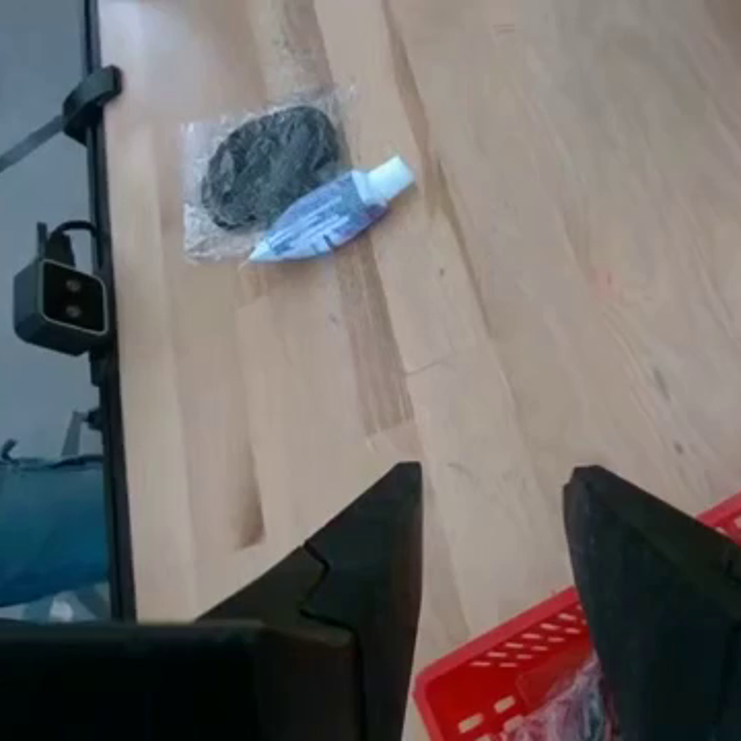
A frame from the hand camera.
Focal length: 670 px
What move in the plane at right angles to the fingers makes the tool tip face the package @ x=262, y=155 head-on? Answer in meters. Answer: 0.108 left, 0.039 up
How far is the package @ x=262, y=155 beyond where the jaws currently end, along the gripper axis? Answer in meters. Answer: 0.313
